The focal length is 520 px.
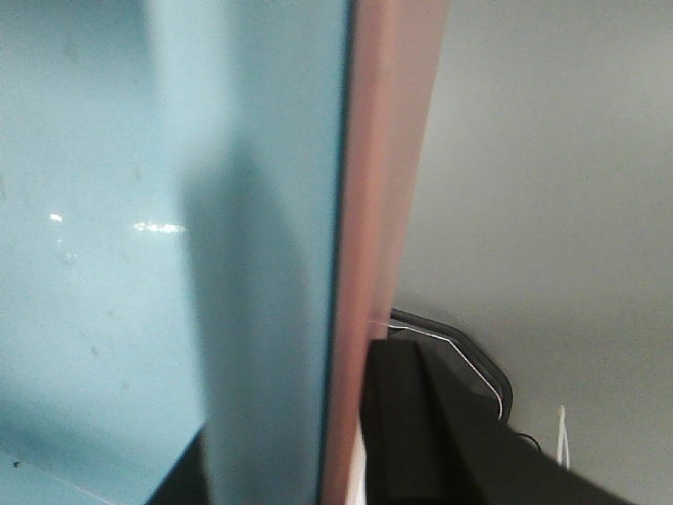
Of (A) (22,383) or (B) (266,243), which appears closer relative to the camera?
(B) (266,243)

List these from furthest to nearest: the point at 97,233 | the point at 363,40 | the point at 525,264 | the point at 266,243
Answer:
the point at 525,264, the point at 97,233, the point at 363,40, the point at 266,243

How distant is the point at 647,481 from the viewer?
1.46 meters

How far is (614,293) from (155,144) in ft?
3.02

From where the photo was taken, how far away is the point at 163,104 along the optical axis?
0.16 m

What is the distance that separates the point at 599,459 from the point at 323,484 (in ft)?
5.30

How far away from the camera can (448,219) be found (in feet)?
3.56

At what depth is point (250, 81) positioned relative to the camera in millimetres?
62

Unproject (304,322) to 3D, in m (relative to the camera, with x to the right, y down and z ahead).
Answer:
(-0.005, 0.014, 0.081)

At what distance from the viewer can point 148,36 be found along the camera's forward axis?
0.519 ft

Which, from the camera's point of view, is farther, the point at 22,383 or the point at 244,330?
the point at 22,383

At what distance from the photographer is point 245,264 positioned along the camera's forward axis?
0.07 meters

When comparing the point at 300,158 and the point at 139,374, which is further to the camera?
the point at 139,374

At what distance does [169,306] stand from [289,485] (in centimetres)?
11.0

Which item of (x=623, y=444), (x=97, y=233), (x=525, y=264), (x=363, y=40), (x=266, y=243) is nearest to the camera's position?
(x=266, y=243)

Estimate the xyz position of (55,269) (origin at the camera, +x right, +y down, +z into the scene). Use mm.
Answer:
(-99, 12, 186)

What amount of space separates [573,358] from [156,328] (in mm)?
969

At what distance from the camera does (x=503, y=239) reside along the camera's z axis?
3.032 feet

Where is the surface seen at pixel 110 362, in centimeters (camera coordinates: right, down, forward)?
(-8.4, 4.8, 19.7)

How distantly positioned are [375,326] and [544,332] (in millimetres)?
955

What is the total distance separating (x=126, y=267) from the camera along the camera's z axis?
177 mm

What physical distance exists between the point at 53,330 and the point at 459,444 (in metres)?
0.18

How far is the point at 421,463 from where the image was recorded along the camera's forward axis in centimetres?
8.4
